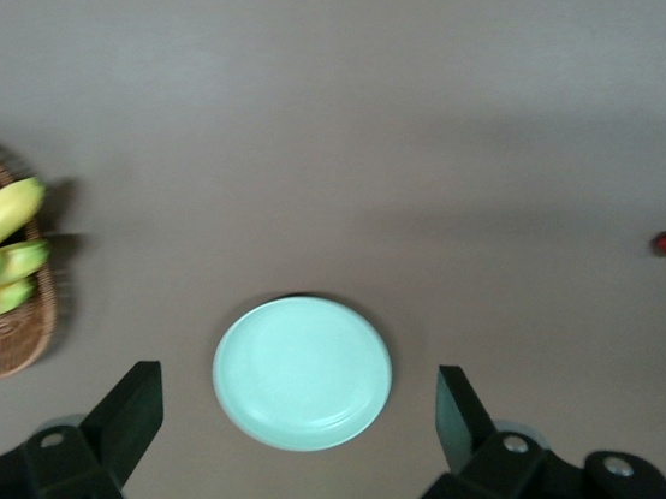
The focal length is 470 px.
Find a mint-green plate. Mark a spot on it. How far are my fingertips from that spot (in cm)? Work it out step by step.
Where the fingertips would meet: at (300, 391), depth ≈ 16.4 cm
Mint-green plate: at (303, 375), depth ≈ 55.1 cm
Ahead = object depth − fingertip depth = 55.1 − 16.4 = 38.7 cm
Right of the fingertips ≈ -2.1 cm
Down from the fingertips ≈ 12.7 cm
Total distance = √(ahead² + right² + down²) = √(38.7² + (-2.1)² + 12.7²) = 40.8 cm
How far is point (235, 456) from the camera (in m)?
0.592
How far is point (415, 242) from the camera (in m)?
0.511
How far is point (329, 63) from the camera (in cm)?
46.4
